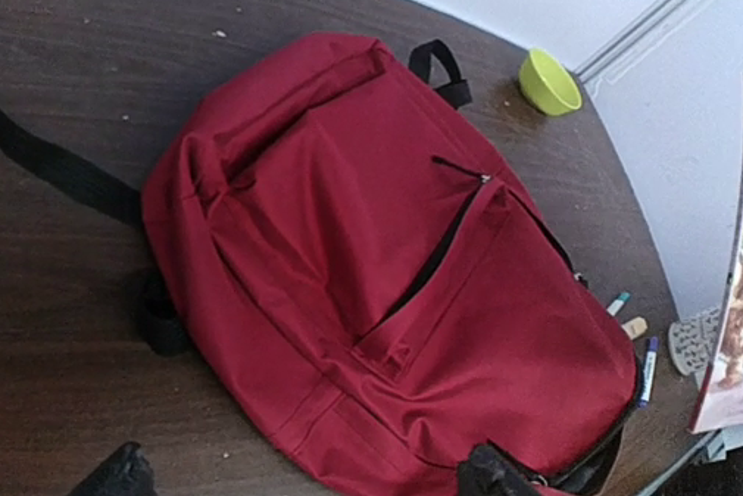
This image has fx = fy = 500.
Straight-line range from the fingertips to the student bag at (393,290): 0.23 m.
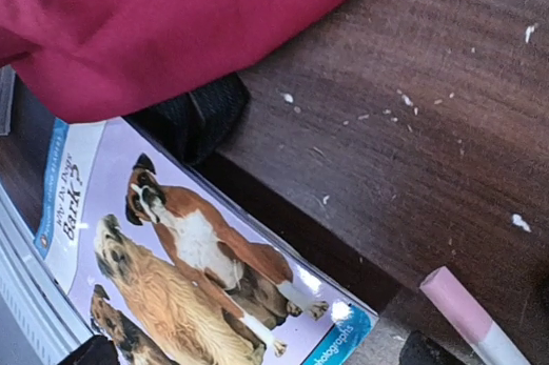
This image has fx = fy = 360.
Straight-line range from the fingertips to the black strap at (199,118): 0.11 m.
